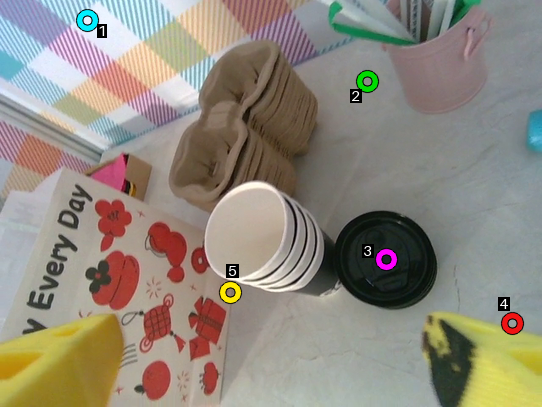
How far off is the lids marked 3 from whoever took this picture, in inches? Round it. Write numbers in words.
thirteen inches
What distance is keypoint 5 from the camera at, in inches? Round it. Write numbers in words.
nineteen inches
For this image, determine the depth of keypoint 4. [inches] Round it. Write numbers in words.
eleven inches
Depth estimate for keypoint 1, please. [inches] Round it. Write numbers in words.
twenty-two inches
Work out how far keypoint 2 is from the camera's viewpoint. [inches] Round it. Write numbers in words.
nineteen inches
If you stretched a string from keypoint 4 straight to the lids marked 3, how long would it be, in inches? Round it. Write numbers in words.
five inches
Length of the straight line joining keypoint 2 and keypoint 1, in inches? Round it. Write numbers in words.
nineteen inches
